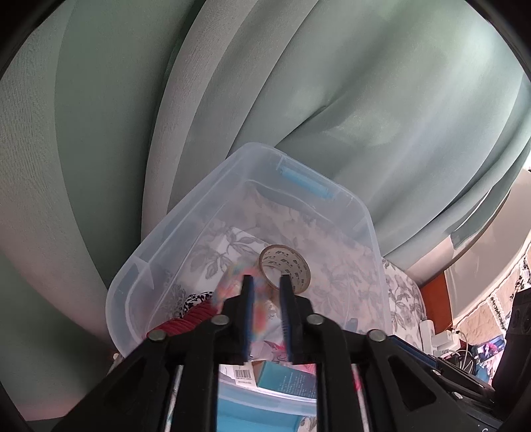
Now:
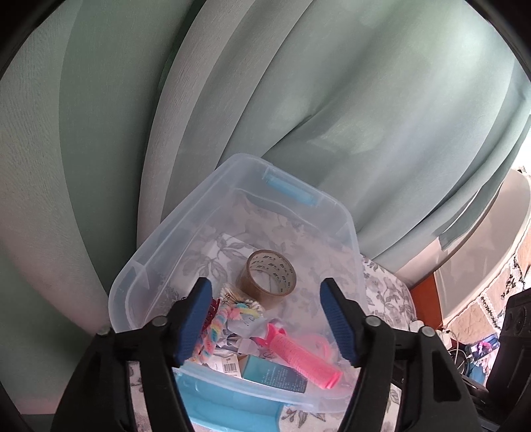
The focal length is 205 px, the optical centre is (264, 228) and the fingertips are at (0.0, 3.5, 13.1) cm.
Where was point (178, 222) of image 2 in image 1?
[185, 215]
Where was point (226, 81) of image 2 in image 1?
[239, 65]
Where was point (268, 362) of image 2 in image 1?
[285, 367]
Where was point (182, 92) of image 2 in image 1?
[193, 73]
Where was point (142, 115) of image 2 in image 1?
[149, 99]
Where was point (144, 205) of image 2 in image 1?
[149, 194]
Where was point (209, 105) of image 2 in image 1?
[221, 89]
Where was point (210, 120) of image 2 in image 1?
[221, 105]
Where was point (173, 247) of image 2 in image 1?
[179, 241]
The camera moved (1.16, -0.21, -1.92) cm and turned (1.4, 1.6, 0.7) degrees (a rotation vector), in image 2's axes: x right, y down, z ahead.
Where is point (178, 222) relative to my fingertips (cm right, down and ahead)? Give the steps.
Match in image 1: (185, 215)
Lens distortion: small
Corrected for the turn = (185, 215) rotated by (-1.4, -1.6, -0.7) degrees = (178, 221)
Shift in y = 221 − 222 = -1 px, too small to triangulate
Depth by eye ≈ 16.5 cm
Right of the camera ≈ -7.4 cm
Down from the camera ≈ -0.6 cm
From the fingertips = (right, down, depth) − fingertips = (-7.4, -0.6, 16.5) − (0.0, 3.5, 13.1) = (-7.4, -4.1, 3.4) cm
Would the fingertips close on that exact spot? no
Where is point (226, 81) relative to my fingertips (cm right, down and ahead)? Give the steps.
Match in image 1: (239, 65)
Lens distortion: too large to triangulate
Depth by eye ≈ 21.3 cm
Right of the camera ≈ -5.0 cm
Down from the camera ≈ -19.2 cm
From the fingertips = (right, down, depth) − fingertips = (-5.0, -19.2, 21.3) − (0.0, 3.5, 13.1) = (-5.0, -22.7, 8.2) cm
Would the fingertips close on that exact spot? no
